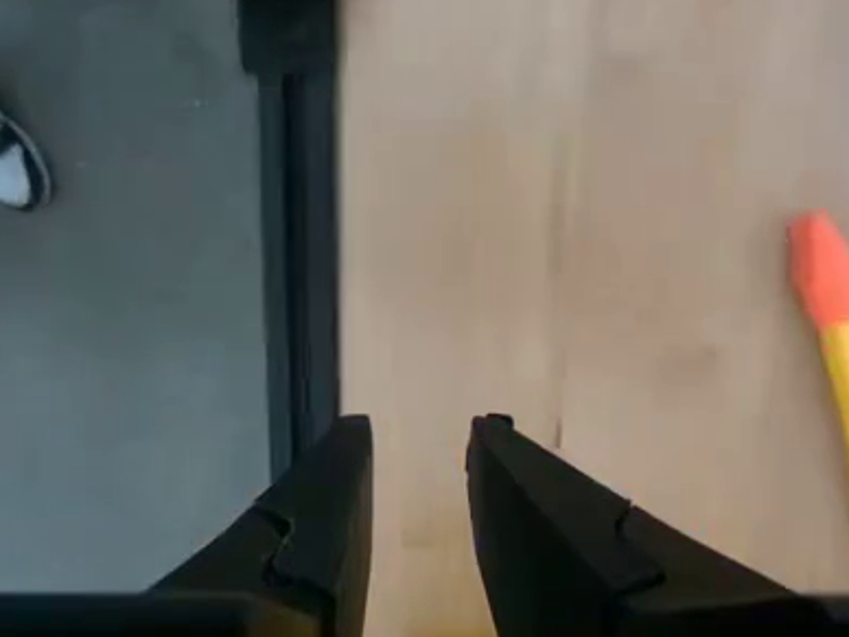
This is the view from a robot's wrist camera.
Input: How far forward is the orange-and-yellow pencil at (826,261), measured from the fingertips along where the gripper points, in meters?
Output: 0.054 meters
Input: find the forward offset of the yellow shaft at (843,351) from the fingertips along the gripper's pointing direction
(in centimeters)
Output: 4.9 centimeters
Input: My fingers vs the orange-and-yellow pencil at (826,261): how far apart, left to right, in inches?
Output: right: 3.6 inches
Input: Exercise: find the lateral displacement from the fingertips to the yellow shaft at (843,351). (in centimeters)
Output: right: 9.7 centimeters
